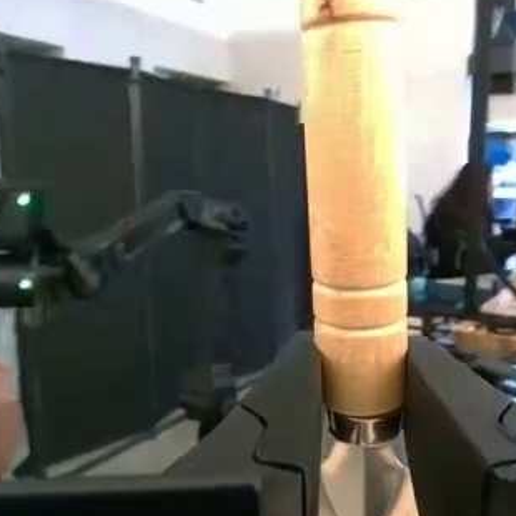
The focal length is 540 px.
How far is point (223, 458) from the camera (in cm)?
6.1
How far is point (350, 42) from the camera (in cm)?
8.4
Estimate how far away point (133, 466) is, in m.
2.61
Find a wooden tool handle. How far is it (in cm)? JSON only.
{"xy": [352, 65], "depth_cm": 8.5}
